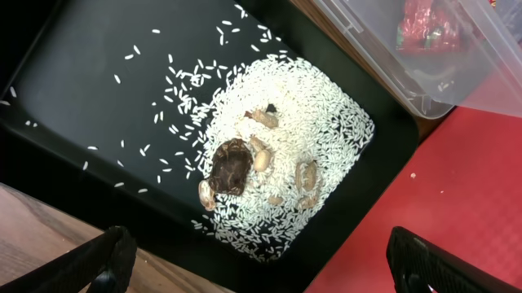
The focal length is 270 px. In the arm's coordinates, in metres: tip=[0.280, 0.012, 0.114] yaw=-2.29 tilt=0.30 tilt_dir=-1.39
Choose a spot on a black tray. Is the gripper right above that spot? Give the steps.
Black tray: pixel (62, 102)
Going straight down, the gripper lands at: (234, 165)
Offset right in the picture ≈ -0.117 m
Offset up in the picture ≈ 0.044 m
Picture right, in the arm's axes = (cos(yaw), sin(yaw)) = (cos(-2.29), sin(-2.29)) = (-0.659, -0.752)
Picture up, in the arm's axes = (-sin(yaw), cos(yaw)) = (0.752, -0.659)
Move = offset right · picture right + offset up · picture up = -0.117 · (-0.659, -0.752) + 0.044 · (0.752, -0.659) = (0.110, 0.059) m
New position = tip + move = (0.280, 0.012) + (0.110, 0.059) = (0.390, 0.071) m
Distance to move = √(0.110² + 0.059²) = 0.125 m
Lined up (within 0.02 m)? 0.125 ≥ 0.02, so no
